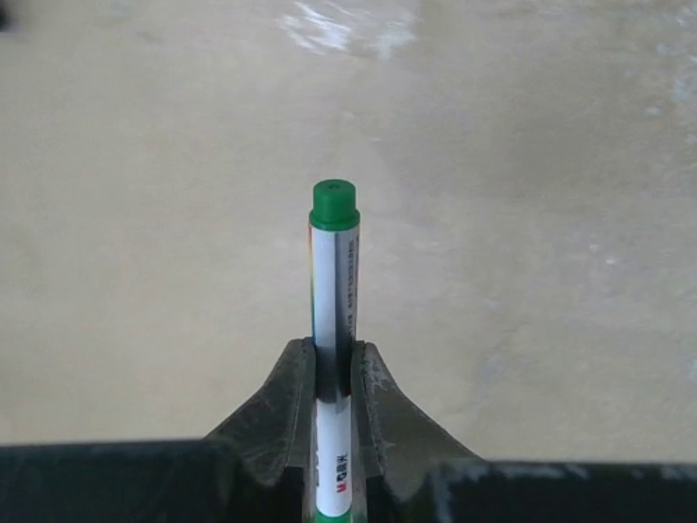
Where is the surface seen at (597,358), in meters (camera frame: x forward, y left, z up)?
(0.201, -0.083, -0.032)

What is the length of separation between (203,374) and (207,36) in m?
0.15

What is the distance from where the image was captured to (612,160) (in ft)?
0.58

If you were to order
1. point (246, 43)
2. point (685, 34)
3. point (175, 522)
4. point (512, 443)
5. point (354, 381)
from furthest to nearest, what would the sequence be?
1. point (512, 443)
2. point (246, 43)
3. point (685, 34)
4. point (354, 381)
5. point (175, 522)

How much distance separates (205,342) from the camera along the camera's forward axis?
0.27 m

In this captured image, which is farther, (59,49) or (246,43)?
(59,49)

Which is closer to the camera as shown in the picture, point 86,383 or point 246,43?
point 246,43

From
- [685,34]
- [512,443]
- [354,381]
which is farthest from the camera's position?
[512,443]

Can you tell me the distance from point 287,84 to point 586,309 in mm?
124

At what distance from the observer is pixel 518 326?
208 mm

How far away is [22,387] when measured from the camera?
341 mm

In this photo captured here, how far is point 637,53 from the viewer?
0.16 metres

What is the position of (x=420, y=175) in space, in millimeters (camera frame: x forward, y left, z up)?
(200, -24, 28)

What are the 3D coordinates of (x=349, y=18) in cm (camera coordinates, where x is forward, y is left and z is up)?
(18.8, 0.0, 7.6)

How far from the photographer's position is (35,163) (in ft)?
0.87

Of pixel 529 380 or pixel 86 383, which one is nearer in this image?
pixel 529 380

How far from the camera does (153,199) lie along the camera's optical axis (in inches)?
9.78

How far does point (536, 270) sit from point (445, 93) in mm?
64

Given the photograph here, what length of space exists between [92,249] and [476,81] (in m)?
0.19

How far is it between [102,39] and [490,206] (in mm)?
158

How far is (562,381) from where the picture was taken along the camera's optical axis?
8.26 inches

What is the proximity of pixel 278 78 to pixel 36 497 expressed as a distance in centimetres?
18.2

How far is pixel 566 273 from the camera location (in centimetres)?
19.4
